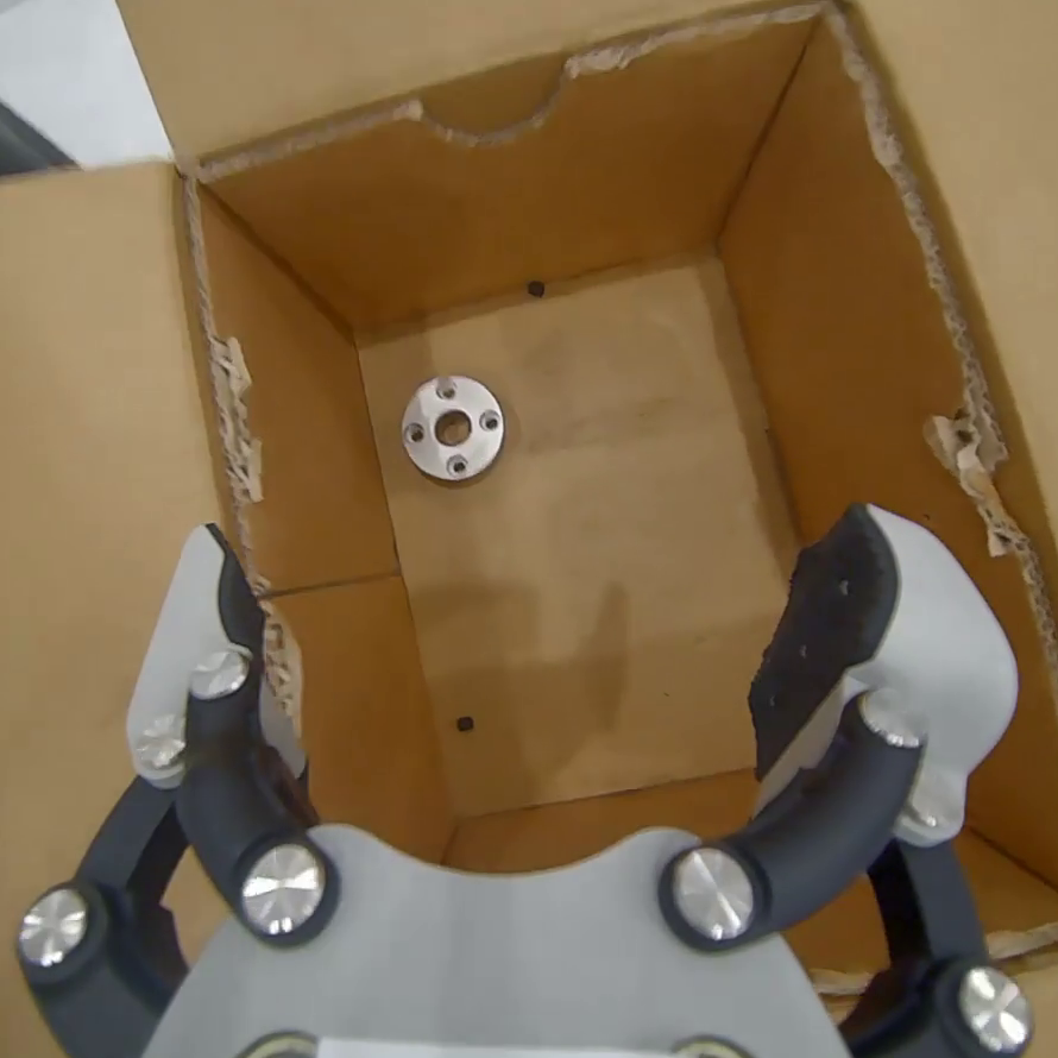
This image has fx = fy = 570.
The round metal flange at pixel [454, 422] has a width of 57 mm.
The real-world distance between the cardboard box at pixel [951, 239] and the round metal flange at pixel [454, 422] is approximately 238 mm.
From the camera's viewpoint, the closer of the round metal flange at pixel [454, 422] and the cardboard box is the cardboard box.
